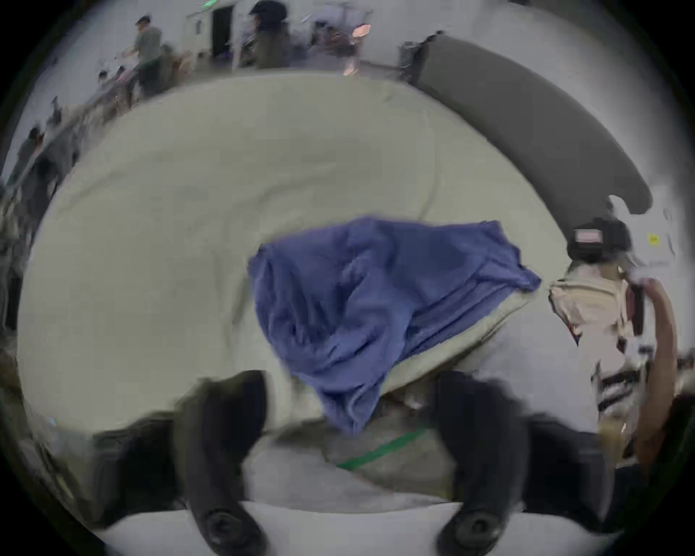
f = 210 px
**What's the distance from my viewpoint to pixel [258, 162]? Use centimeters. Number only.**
30.9

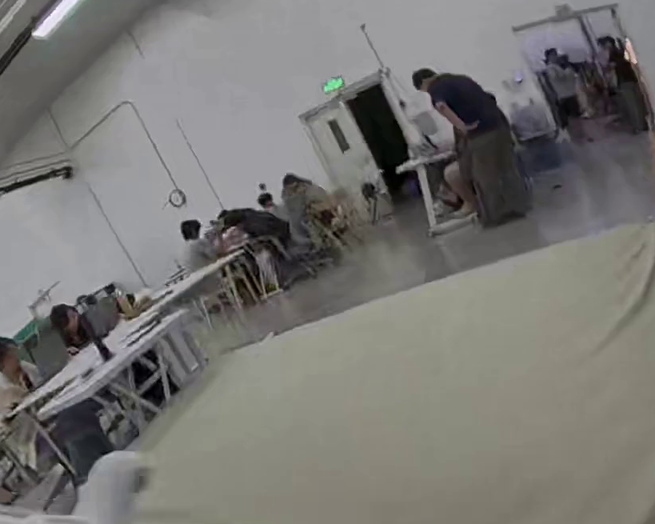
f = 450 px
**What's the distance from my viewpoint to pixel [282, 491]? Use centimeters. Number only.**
70.6

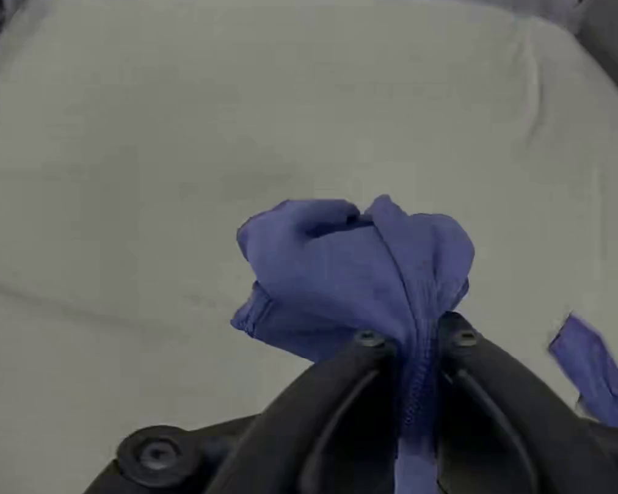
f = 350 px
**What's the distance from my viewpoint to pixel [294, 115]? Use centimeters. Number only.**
56.8

